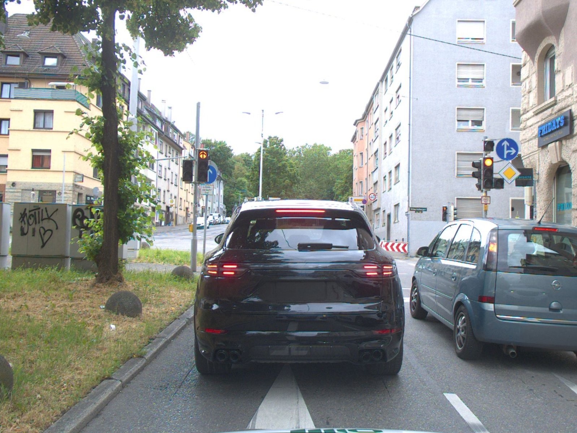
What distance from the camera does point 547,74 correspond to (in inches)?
660

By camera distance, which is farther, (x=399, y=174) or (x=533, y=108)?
(x=399, y=174)

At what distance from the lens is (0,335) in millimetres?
6015

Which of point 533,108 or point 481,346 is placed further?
point 533,108

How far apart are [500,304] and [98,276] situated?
6807 millimetres

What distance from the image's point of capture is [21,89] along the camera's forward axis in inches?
1868

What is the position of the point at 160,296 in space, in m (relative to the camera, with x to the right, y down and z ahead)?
(-2.13, 1.26, 9.78)

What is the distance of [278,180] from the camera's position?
61.5 metres

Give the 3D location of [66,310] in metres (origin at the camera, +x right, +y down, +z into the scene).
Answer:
(-2.92, 1.18, 7.79)

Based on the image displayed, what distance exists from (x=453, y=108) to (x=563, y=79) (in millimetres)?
21546

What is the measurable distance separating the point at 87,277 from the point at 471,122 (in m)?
33.8

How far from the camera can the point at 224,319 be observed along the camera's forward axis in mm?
4955

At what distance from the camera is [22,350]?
5.67 meters

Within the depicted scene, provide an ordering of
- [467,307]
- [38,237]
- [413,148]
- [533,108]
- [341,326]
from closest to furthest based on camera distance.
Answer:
[341,326] < [467,307] < [38,237] < [533,108] < [413,148]

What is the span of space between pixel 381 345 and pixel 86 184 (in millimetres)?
47978

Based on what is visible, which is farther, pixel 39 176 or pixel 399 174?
pixel 39 176

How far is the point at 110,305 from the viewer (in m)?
8.56

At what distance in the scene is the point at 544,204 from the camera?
16270 millimetres

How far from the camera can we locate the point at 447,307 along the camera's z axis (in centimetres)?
749

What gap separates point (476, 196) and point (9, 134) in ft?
128

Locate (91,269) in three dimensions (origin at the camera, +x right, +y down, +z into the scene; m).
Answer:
(-4.17, 1.06, 12.47)

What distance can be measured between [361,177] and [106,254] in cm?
5598

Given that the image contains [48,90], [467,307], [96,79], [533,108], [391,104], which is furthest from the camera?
[48,90]
